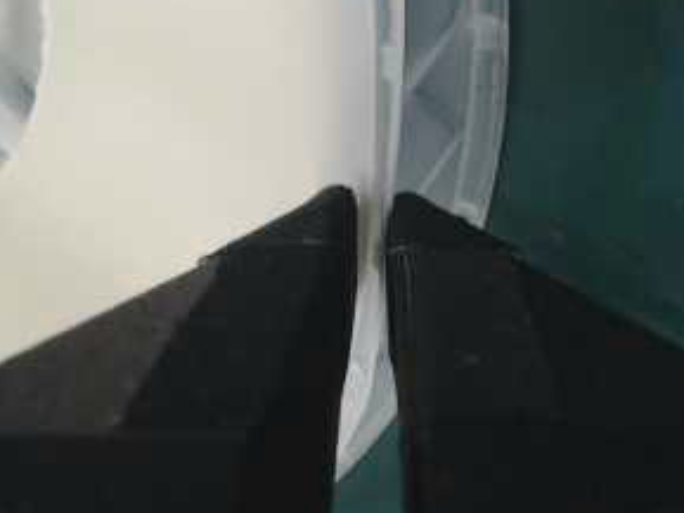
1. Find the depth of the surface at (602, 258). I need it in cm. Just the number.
16.5
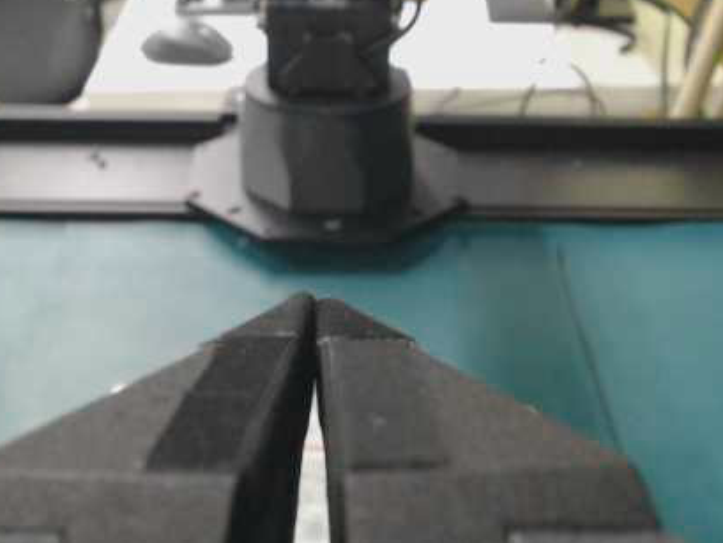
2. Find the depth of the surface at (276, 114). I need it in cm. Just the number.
75.1
